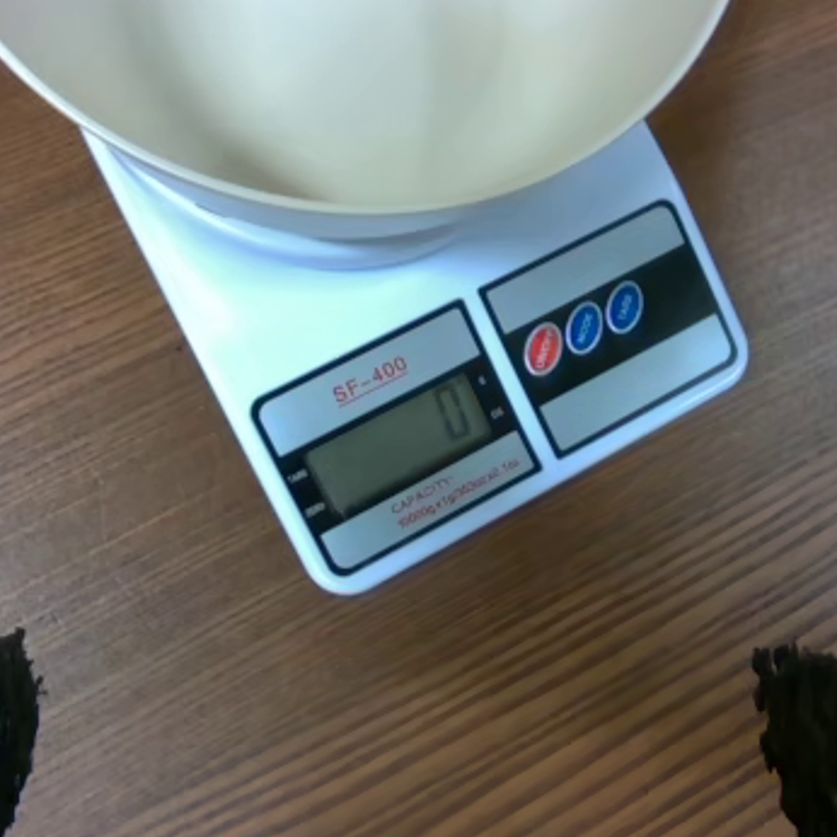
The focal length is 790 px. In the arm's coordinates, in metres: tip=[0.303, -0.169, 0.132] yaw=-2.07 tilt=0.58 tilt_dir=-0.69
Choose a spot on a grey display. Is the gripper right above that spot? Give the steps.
Grey display: at (402, 443)
Spot straight below the gripper: (358, 579)
Offset right in the picture ≈ 0.012 m
Offset up in the picture ≈ 0.038 m
Picture right, in the arm's axes = (cos(yaw), sin(yaw)) = (cos(-2.07), sin(-2.07)) = (-0.479, -0.878)
Picture up, in the arm's axes = (-sin(yaw), cos(yaw)) = (0.878, -0.479)
Move = offset right × picture right + offset up × picture up = 0.012 × (-0.479, -0.878) + 0.038 × (0.878, -0.479) = (0.028, -0.029) m
Goal = tip + move = (0.303, -0.169) + (0.028, -0.029) = (0.331, -0.198) m
Distance to move = √(0.028² + (-0.029)²) = 0.040 m
Lined up (within 0.02 m)? 0.040 ≥ 0.02, so no
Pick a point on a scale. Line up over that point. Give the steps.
Scale: at (441, 378)
Spot straight below the gripper: (358, 579)
Offset right in the picture ≈ 0.023 m
Offset up in the picture ≈ 0.057 m
Picture right, in the arm's axes = (cos(yaw), sin(yaw)) = (cos(-2.07), sin(-2.07)) = (-0.479, -0.878)
Picture up, in the arm's axes = (-sin(yaw), cos(yaw)) = (0.878, -0.479)
Move = offset right × picture right + offset up × picture up = 0.023 × (-0.479, -0.878) + 0.057 × (0.878, -0.479) = (0.039, -0.047) m
Goal = tip + move = (0.303, -0.169) + (0.039, -0.047) = (0.342, -0.216) m
Distance to move = √(0.039² + (-0.047)²) = 0.061 m
Lined up to begin with (within 0.02 m)? 0.061 ≥ 0.02, so no
